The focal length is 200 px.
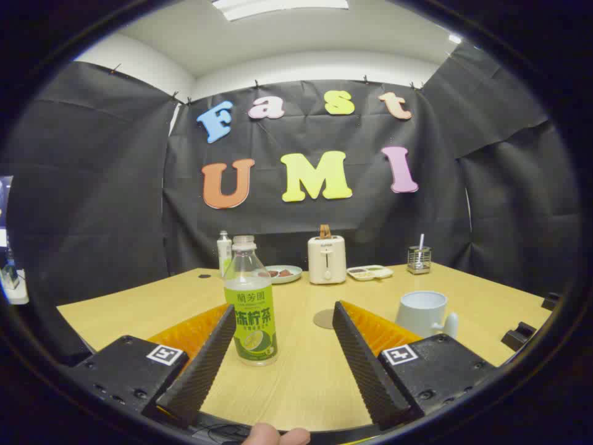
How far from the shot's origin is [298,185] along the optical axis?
0.942 metres

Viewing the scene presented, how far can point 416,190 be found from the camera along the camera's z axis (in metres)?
0.863

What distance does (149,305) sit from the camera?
0.360 meters

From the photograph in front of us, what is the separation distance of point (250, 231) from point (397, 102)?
4.135 feet

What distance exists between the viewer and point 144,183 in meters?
0.781

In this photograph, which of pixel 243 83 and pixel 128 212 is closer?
pixel 128 212

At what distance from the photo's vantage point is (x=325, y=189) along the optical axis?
925 mm

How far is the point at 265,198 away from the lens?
940 millimetres

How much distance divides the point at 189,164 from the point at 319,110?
0.816 m

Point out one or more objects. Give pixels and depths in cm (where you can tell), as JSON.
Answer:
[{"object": "divided tray", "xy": [370, 272], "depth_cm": 64.2}, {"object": "small white bottle", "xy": [224, 252], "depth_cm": 68.8}, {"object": "white cup", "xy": [424, 313], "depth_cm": 20.2}, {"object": "plate", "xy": [283, 274]}, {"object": "round coaster", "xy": [323, 319], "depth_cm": 35.5}, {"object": "cream toaster", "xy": [327, 260], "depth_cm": 60.8}]

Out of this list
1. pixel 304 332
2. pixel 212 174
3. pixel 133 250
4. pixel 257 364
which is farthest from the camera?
pixel 212 174

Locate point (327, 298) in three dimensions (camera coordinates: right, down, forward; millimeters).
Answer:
(82, 225, 476)

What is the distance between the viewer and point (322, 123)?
0.960 metres

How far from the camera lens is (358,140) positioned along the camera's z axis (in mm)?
933

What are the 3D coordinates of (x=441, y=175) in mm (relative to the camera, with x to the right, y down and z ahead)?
(804, -301, 845)

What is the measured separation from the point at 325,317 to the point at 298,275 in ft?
1.032

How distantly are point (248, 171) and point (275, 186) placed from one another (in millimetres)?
173

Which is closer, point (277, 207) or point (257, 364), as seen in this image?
point (257, 364)
